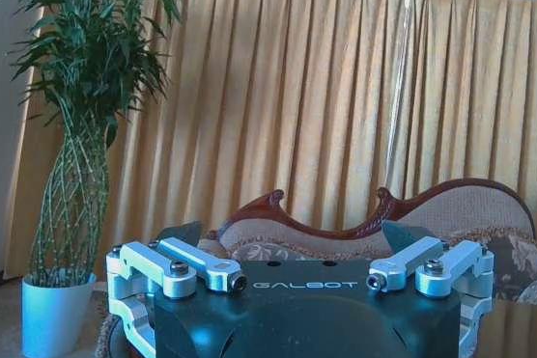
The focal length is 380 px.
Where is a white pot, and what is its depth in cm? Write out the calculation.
Position in the image: (52, 311)
Edges: (22, 316), (83, 316)
Span in pixels = 83 - 22 = 61 px
True span ~ 28.1 cm
Depth = focal length * true span / span in pixels = 380 * 28.1 / 61 = 175.0 cm
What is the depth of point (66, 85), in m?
1.859
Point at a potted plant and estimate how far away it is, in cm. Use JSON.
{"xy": [89, 53], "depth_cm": 181.4}
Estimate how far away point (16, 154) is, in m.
2.572
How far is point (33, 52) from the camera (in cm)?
176.7
